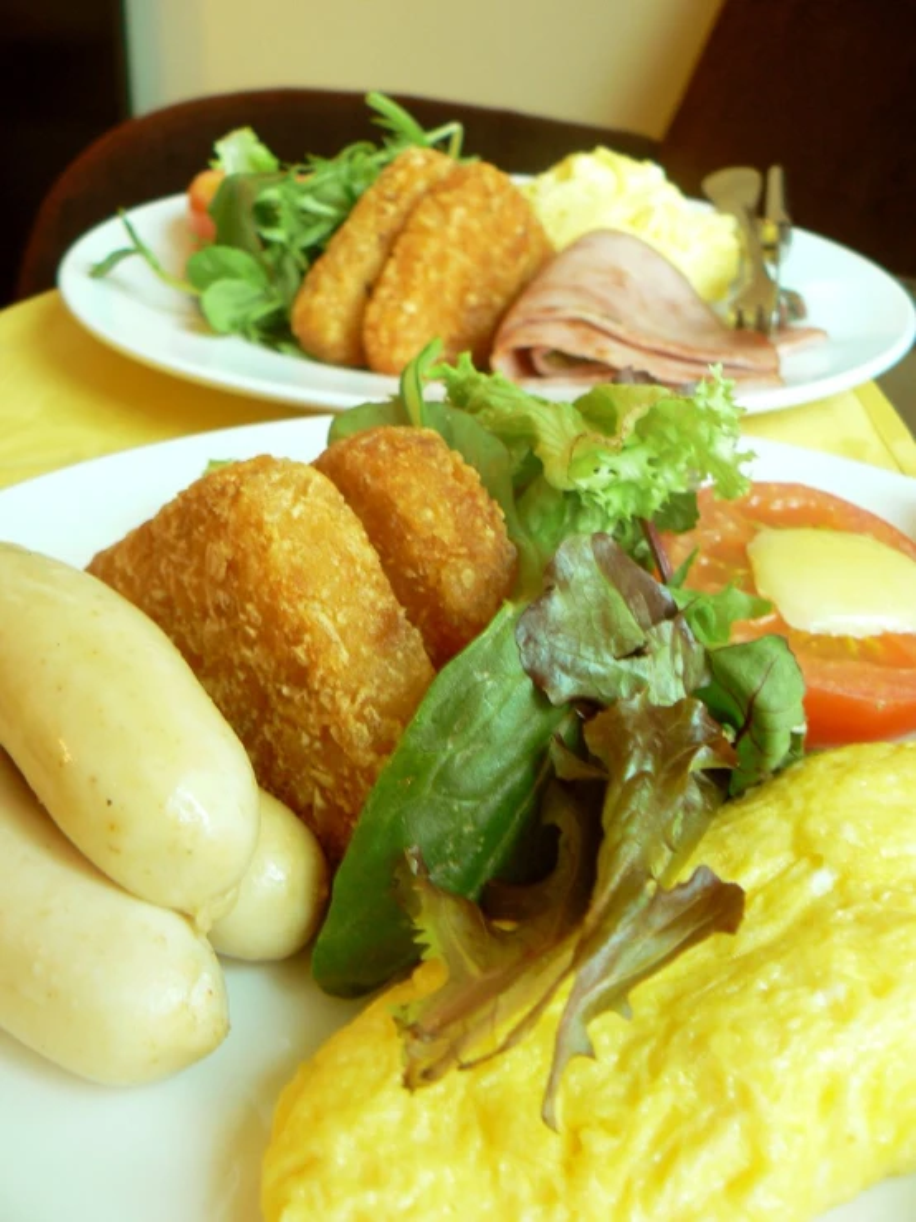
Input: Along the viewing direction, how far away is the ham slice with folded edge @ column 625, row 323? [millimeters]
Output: 515
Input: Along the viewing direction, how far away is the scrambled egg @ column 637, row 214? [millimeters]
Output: 592
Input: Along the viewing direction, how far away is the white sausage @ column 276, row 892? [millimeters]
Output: 319
